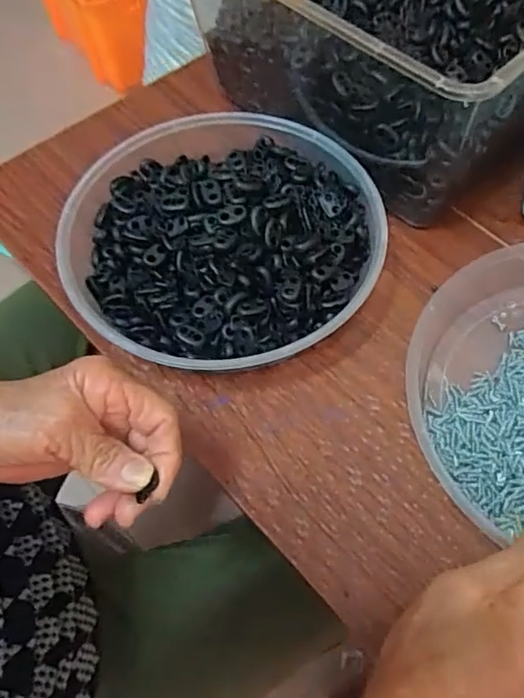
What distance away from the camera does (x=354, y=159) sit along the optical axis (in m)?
0.439

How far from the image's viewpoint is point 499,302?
1.360ft

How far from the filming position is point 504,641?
0.199 meters

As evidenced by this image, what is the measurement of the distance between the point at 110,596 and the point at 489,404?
1.053ft

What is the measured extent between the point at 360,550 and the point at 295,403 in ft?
0.344

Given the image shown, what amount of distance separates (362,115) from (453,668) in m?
0.350

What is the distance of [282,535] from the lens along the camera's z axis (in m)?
0.346

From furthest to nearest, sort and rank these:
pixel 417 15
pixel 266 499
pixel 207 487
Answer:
pixel 207 487
pixel 417 15
pixel 266 499

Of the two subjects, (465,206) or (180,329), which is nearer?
(180,329)

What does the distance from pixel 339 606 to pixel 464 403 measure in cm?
15.3

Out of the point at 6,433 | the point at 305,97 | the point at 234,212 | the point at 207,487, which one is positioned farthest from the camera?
the point at 207,487

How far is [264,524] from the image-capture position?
1.148 ft

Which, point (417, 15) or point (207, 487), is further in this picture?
point (207, 487)

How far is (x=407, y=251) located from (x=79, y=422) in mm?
281

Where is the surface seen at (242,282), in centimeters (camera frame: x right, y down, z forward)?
(-1.2, -4.4, 38.4)

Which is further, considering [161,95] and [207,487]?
[207,487]

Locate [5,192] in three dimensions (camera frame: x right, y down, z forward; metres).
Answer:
(-0.215, -0.131, 0.503)

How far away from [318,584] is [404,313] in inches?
7.90

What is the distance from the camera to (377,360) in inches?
15.59

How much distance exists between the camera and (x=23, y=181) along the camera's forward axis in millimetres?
509

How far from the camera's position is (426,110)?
41.1 cm

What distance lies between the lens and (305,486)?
1.175 ft

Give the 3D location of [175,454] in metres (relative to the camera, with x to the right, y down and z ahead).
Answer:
(-0.045, 0.056, 0.303)
